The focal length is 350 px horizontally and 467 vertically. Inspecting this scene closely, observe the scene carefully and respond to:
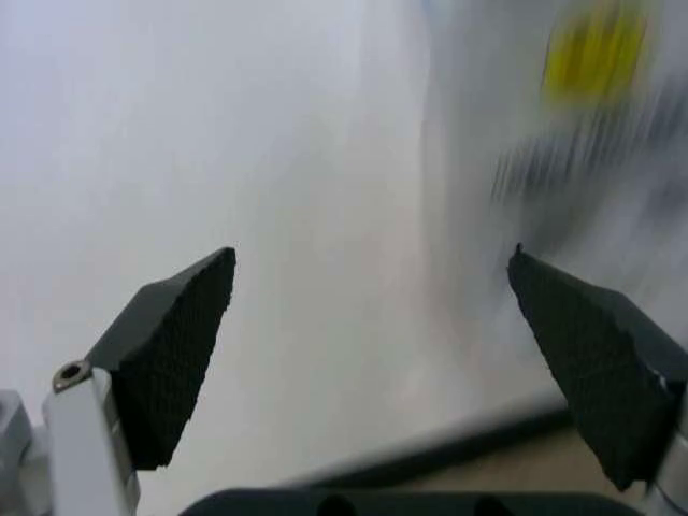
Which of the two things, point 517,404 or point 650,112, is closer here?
point 650,112

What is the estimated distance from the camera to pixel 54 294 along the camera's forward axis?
37.7 centimetres

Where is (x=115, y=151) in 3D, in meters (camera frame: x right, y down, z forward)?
(-0.223, -0.081, 0.341)

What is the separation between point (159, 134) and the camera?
0.340m

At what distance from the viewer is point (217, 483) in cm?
46.5

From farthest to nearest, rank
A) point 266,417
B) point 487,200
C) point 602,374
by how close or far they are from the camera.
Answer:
point 266,417, point 487,200, point 602,374

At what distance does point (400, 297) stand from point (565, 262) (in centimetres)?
16.9

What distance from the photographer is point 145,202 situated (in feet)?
1.170

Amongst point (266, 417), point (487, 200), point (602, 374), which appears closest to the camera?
point (602, 374)

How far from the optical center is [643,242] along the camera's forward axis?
1.189ft

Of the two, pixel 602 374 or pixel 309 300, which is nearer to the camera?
pixel 602 374

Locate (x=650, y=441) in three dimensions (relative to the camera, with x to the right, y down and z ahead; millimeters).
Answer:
(67, 30, 76)

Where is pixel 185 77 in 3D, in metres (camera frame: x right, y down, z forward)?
(-0.148, -0.129, 0.327)

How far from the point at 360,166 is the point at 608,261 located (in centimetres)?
26.8

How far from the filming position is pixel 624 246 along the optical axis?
0.361 metres

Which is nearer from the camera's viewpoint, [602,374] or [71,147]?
[602,374]

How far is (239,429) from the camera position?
1.451ft

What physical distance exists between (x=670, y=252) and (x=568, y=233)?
0.125 metres

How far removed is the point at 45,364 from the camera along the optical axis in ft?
1.310

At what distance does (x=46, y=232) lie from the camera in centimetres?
35.8

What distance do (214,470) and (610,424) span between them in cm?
47.4

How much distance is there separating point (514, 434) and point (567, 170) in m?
0.279

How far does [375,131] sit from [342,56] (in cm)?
6.2
